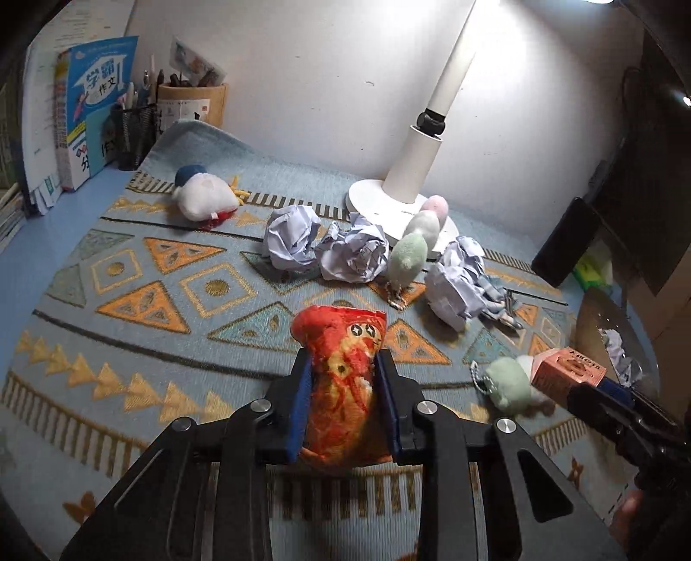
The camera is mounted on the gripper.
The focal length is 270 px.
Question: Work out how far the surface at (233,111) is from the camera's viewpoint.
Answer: ~28.2 cm.

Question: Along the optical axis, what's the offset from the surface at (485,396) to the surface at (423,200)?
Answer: ~17.6 cm.

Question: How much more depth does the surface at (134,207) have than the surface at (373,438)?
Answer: ~11.9 cm.

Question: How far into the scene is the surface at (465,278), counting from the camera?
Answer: ~20.7 cm.

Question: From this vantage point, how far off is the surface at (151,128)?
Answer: ~23.3 cm.

